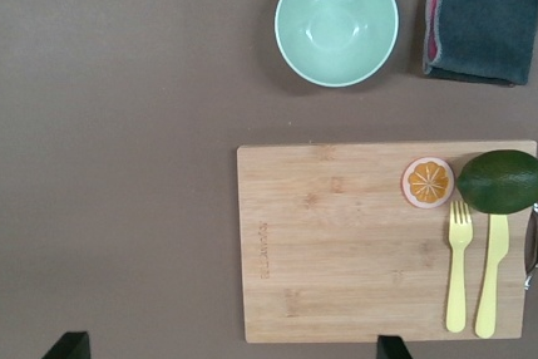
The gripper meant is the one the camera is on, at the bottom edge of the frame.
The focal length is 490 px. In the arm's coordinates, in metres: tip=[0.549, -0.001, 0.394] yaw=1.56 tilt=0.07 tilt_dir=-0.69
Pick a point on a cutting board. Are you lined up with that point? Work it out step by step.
Cutting board: at (368, 244)
Where the gripper would land: (271, 165)
Gap right in the picture ≈ 0.110 m
Gap up in the picture ≈ -0.093 m
Picture right, in the arm's axes = (cos(yaw), sin(yaw)) = (cos(1.56), sin(1.56)) = (0.011, 1.000)
Picture up, in the arm's axes = (-sin(yaw), cos(yaw)) = (-1.000, 0.011)
Move = gap right * picture right + gap up * picture up = 0.110 * (0.011, 1.000) + (-0.093) * (-1.000, 0.011) = (0.094, 0.109) m
Goal = tip + move = (0.549, -0.001) + (0.094, 0.109) = (0.643, 0.108) m
Distance to move = sqrt(0.094^2 + 0.109^2) = 0.144 m
Lined up (within 0.02 m)? 0.144 >= 0.02, so no
